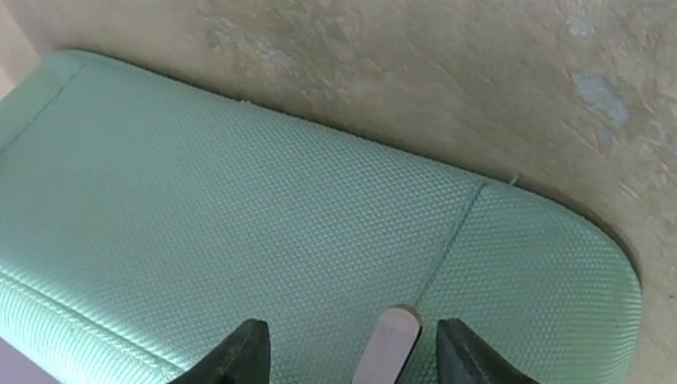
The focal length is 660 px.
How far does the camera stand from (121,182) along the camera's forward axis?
207 millimetres

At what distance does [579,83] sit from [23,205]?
170 mm

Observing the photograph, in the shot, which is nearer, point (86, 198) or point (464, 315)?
point (464, 315)

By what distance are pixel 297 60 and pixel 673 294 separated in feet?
0.41

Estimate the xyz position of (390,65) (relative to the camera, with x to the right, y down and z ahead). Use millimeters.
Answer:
(14, -32, 173)

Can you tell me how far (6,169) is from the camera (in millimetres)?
223

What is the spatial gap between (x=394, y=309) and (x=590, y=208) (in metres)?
0.06

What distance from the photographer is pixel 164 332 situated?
172 mm

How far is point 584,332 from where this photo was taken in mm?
160

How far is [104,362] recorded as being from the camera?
18.3 cm

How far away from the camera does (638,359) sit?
0.21 m

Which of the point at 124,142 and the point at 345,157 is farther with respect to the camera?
the point at 124,142

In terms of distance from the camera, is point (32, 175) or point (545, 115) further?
point (32, 175)

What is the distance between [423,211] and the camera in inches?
6.91

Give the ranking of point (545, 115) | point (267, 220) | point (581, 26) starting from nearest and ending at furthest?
point (581, 26)
point (545, 115)
point (267, 220)

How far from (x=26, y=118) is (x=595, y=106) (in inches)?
7.45

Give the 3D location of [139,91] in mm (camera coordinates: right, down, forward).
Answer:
(-68, -34, 231)

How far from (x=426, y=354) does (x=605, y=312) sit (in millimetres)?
51

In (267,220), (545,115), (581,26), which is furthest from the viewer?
(267,220)

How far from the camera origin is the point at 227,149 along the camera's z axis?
205mm

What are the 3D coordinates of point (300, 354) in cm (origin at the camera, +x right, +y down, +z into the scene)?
(-0.9, 4.0, 15.9)

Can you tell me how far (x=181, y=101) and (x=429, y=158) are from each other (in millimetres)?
88

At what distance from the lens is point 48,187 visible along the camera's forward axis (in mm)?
213
